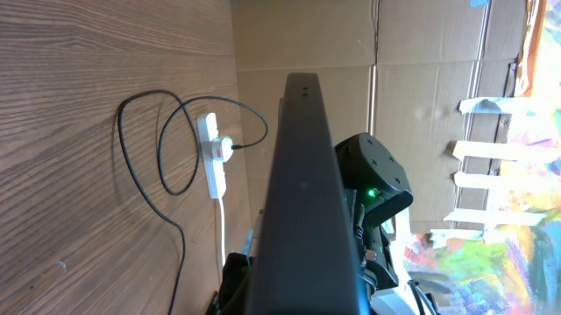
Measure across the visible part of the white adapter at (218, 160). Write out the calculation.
Actual size ~ 20.4 cm
Edge pixels: (212, 113), (223, 194)
Size in the image = sqrt((223 - 212)**2 + (194 - 113)**2) = 82 px
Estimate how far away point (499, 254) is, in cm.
103.7
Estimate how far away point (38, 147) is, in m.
0.268
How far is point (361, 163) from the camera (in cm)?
21.4
